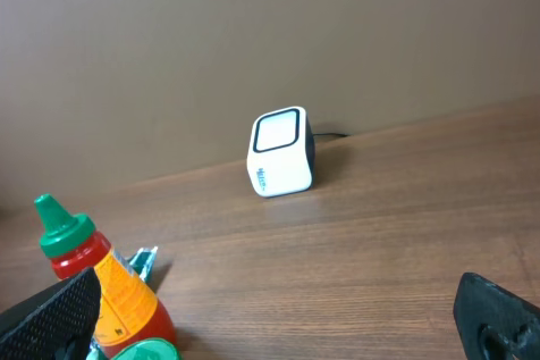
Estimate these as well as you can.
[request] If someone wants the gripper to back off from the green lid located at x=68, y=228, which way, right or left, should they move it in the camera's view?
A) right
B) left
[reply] A)
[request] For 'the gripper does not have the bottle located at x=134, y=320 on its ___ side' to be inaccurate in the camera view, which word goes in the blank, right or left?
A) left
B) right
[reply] A)
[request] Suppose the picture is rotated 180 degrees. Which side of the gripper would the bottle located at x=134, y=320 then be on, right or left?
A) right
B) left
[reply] A)
